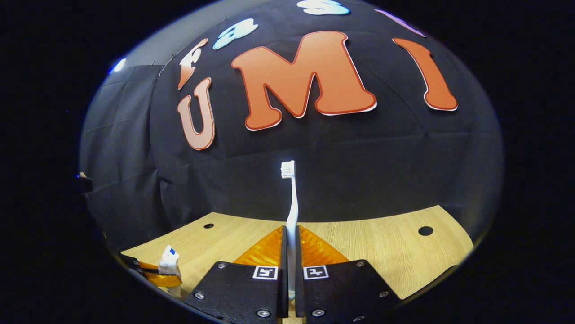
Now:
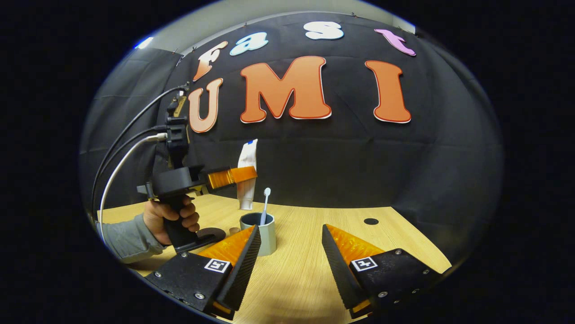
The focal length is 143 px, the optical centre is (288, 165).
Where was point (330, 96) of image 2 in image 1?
[370, 80]
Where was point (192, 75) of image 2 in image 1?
[176, 83]
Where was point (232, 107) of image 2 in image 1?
[230, 112]
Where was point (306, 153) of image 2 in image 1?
[350, 162]
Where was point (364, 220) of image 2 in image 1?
[419, 230]
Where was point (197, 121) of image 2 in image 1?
[194, 136]
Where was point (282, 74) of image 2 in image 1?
[291, 55]
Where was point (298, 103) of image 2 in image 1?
[327, 93]
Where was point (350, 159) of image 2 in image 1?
[404, 162]
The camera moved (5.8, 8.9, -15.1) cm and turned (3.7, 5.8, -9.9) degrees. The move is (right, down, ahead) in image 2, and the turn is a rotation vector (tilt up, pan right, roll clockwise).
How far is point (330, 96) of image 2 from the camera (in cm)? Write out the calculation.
Match in image 1: (370, 80)
Lens distortion: too large to triangulate
Depth ≈ 43.4 cm
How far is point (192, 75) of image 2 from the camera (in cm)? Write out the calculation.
Match in image 1: (176, 83)
Lens distortion: too large to triangulate
Depth ≈ 61.0 cm
